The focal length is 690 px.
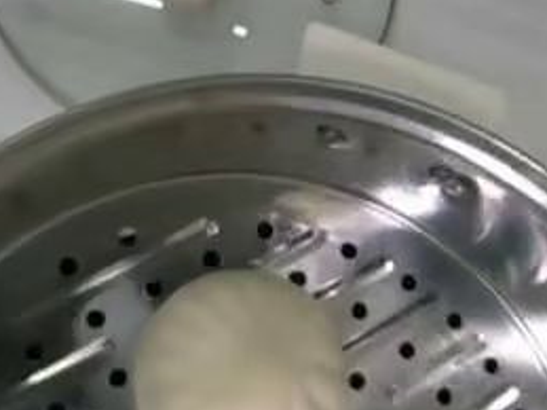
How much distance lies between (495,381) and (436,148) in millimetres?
105

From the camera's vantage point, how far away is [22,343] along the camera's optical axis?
0.790 feet

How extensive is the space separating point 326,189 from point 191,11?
0.755ft

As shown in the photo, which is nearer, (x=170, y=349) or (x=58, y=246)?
(x=170, y=349)

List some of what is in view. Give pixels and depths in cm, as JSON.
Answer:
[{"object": "bun", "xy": [243, 383], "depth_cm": 21.1}]

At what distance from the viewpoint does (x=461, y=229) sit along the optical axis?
0.267 m

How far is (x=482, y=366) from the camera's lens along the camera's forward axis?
27.5 centimetres

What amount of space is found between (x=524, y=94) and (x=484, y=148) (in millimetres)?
304

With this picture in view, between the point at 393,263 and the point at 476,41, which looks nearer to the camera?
the point at 393,263

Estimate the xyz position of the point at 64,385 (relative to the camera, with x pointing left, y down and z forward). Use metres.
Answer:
(0.075, 0.065, 0.239)

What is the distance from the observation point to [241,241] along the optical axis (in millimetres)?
269

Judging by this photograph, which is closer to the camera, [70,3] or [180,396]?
[180,396]

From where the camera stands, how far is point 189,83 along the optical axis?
0.216m

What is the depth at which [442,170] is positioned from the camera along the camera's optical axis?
241 mm

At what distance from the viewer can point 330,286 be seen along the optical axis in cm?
27.2

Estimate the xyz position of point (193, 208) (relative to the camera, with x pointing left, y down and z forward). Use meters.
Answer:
(0.032, 0.002, 0.269)

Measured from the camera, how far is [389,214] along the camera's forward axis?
0.279 meters

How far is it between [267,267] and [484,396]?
10.0 cm
